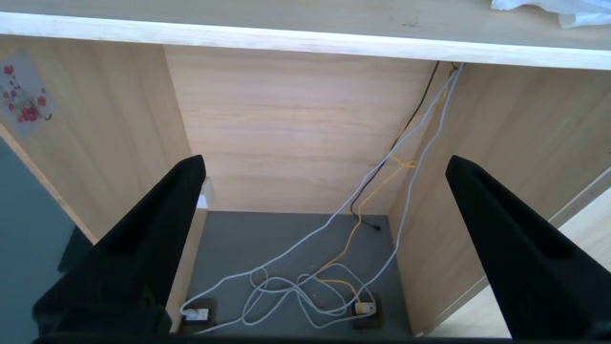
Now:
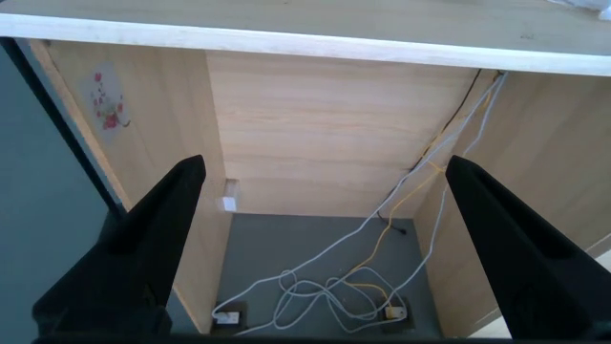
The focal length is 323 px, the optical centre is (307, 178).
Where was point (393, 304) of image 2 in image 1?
[363, 300]
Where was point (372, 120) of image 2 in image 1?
[336, 116]
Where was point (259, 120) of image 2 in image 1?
[223, 117]
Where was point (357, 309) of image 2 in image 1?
[327, 304]
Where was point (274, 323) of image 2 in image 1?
[242, 319]
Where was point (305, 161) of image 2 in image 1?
[274, 158]
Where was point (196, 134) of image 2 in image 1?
[152, 130]
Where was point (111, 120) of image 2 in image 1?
[29, 114]
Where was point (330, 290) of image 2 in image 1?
[301, 286]
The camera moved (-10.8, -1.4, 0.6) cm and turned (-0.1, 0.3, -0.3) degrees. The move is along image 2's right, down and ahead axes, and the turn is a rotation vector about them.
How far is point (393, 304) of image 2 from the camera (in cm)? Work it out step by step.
Match in image 1: (363, 300)
Lens distortion: small
Corrected for the turn = (363, 300) rotated by (0.1, -0.3, 0.3) degrees = (361, 300)
Parallax in x = 361 - 393 = -32 px
Pixels from centre = 361 - 307 = 54 px
Depth = (focal length · move right - pixels from centre · move ahead) / parallax = (323 · (-10.8) - 54 · 0.6) / (-32) = (-3488.4 - 32.4) / (-32) = -3520.8 / (-32) = 110.0 cm
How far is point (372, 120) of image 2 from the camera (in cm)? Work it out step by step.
Match in image 1: (336, 116)
Lens distortion: small
Corrected for the turn = (336, 116) rotated by (0.1, -0.3, 0.3) degrees = (335, 116)
Parallax in x = 335 - 372 = -37 px
Pixels from centre = 335 - 307 = 28 px
Depth = (focal length · move right - pixels from centre · move ahead) / parallax = (323 · (-10.8) - 28 · 0.6) / (-37) = (-3488.4 - 16.8) / (-37) = -3505.2 / (-37) = 94.7 cm
